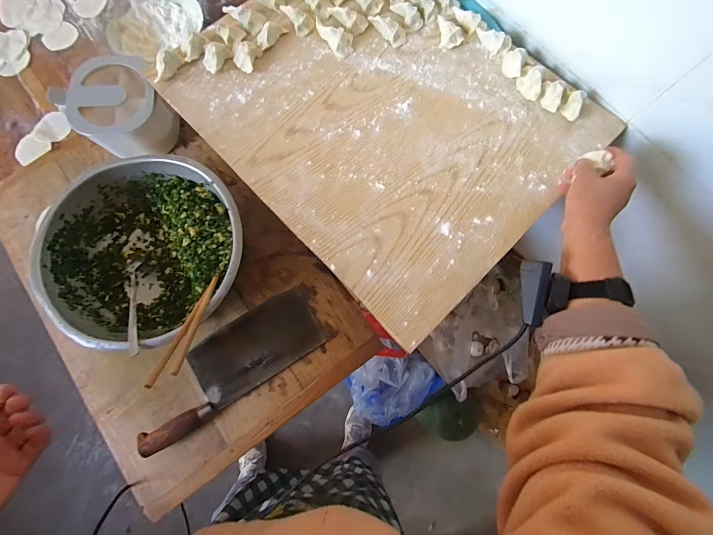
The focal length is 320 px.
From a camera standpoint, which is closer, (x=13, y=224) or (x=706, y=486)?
(x=13, y=224)

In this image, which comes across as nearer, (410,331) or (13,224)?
(410,331)

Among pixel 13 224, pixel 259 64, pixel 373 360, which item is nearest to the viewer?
pixel 259 64

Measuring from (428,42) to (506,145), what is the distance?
0.22 metres

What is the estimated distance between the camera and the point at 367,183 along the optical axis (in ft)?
1.49

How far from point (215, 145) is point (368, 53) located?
0.926 feet

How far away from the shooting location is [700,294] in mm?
611

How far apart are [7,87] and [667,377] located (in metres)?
1.11

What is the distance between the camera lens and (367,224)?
0.44 metres

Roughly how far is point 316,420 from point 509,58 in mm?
1217

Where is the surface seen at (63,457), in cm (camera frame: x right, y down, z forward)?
(-107.9, 69.7, 119.1)

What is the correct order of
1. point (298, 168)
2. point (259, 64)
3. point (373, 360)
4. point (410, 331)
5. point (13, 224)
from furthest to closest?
1. point (373, 360)
2. point (13, 224)
3. point (259, 64)
4. point (298, 168)
5. point (410, 331)

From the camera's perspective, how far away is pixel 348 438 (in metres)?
1.13

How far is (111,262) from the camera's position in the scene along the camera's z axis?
20.16 inches

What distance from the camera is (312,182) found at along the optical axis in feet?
1.48

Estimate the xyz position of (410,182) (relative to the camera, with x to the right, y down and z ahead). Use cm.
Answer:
(7.5, -12.0, 45.6)

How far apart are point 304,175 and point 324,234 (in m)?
0.09

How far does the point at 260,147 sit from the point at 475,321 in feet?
2.23

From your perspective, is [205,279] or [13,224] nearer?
[205,279]

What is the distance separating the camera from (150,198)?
519mm

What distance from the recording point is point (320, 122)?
477 mm

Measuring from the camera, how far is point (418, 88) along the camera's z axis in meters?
0.50

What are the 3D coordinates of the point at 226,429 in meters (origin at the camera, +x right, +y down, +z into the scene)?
(-0.192, 0.240, 0.479)
